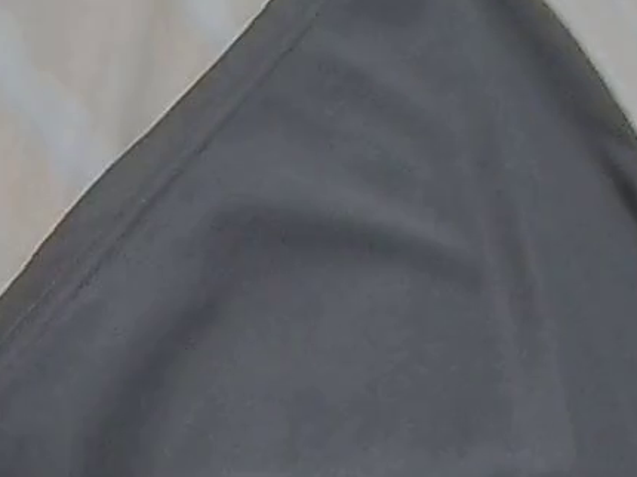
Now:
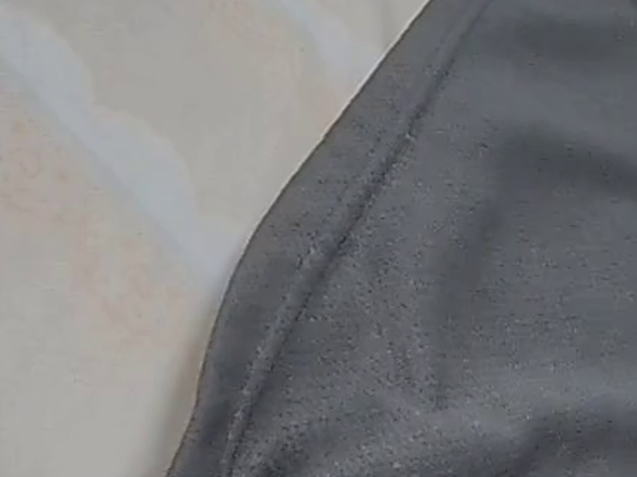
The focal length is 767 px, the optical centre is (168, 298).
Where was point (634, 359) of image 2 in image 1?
[327, 452]
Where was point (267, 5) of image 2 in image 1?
out of view
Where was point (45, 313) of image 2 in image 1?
out of view
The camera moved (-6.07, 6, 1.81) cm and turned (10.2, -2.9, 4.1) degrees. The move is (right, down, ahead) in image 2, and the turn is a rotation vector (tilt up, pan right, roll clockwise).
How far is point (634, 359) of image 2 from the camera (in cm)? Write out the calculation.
Match in image 1: (327, 452)
Lens distortion: too large to triangulate
Estimated depth ≈ 17.8 cm
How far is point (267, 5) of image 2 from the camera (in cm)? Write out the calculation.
Match in image 1: out of view, so can't triangulate
Estimated depth ≈ 18.2 cm
